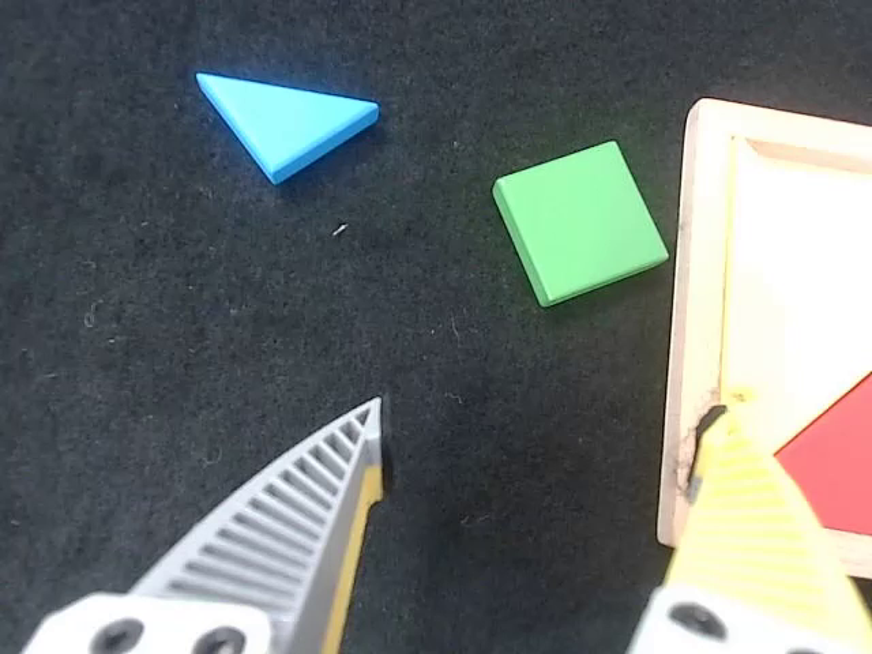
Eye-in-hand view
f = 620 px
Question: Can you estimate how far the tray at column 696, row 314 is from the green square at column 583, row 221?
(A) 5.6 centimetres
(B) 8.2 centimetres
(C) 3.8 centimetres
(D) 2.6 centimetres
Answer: C

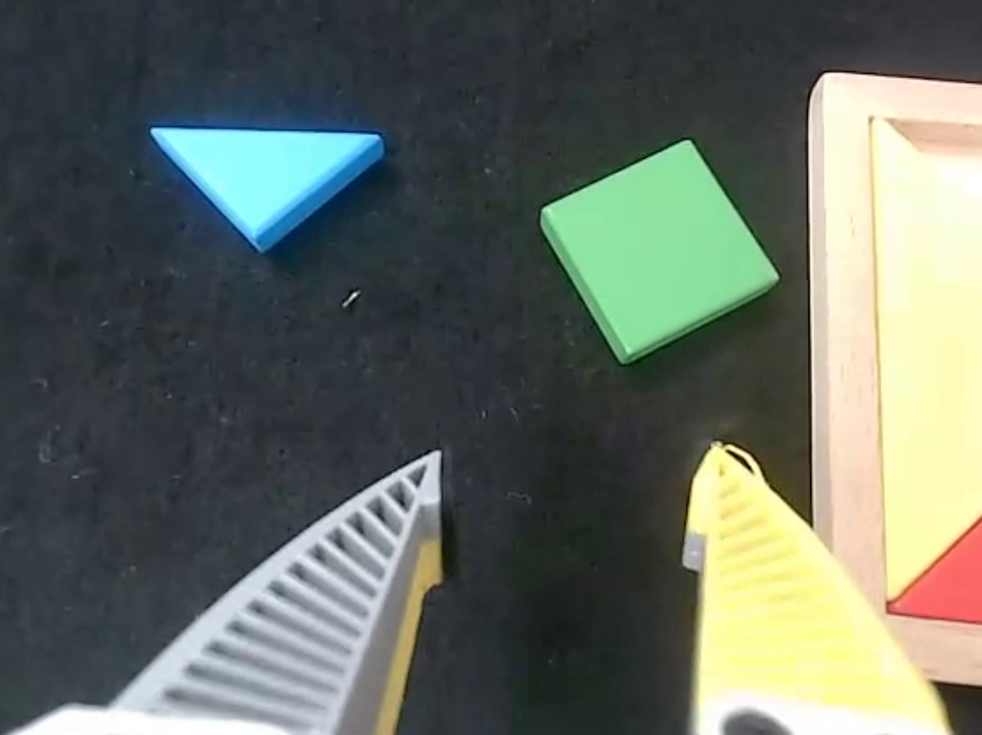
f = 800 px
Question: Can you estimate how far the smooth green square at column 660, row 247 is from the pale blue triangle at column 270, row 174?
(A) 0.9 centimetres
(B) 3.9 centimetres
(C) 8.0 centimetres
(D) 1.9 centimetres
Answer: C

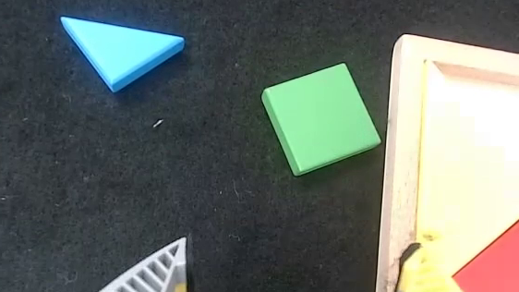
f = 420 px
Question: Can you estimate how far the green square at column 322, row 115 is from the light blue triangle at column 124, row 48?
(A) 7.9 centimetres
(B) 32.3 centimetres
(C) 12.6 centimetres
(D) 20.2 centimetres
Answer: A

